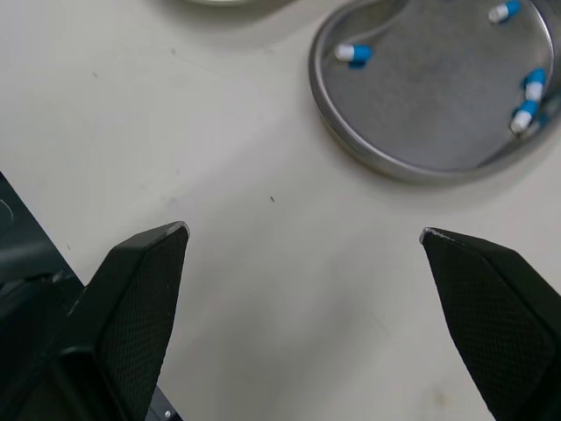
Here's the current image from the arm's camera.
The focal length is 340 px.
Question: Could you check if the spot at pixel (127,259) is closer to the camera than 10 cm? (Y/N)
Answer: Y.

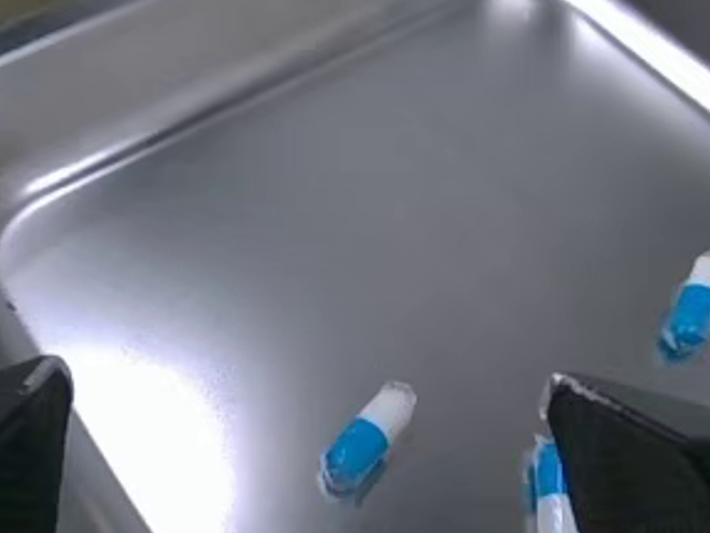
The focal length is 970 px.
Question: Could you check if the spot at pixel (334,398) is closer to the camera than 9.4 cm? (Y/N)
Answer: N.

